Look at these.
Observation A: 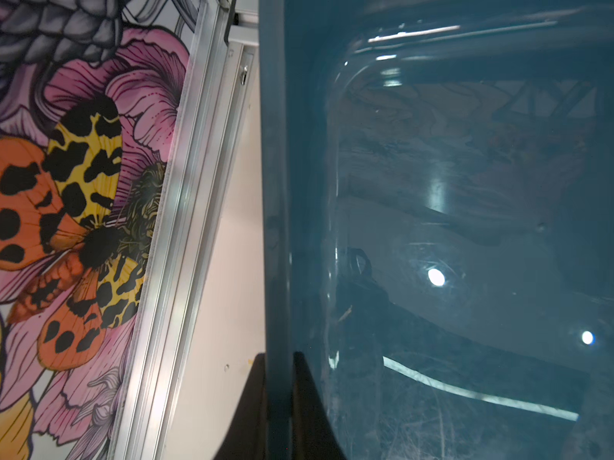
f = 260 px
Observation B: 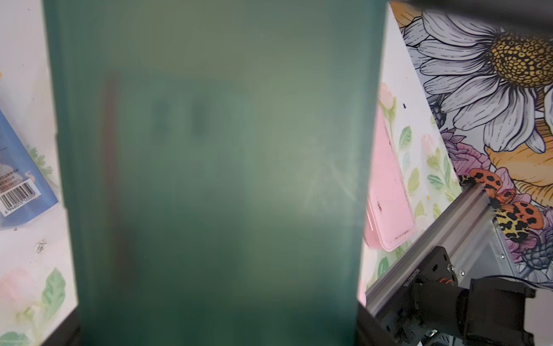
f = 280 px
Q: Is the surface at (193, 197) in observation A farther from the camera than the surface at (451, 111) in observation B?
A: no
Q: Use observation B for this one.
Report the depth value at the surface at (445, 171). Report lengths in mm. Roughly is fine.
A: 623 mm
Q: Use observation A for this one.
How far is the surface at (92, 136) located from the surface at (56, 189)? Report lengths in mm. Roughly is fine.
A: 32 mm
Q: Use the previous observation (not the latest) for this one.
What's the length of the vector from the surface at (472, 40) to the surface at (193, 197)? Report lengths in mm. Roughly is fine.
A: 177 mm
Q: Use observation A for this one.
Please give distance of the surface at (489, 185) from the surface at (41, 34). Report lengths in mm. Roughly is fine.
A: 205 mm
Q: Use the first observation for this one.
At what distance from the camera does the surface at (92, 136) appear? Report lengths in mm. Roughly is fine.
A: 129 mm
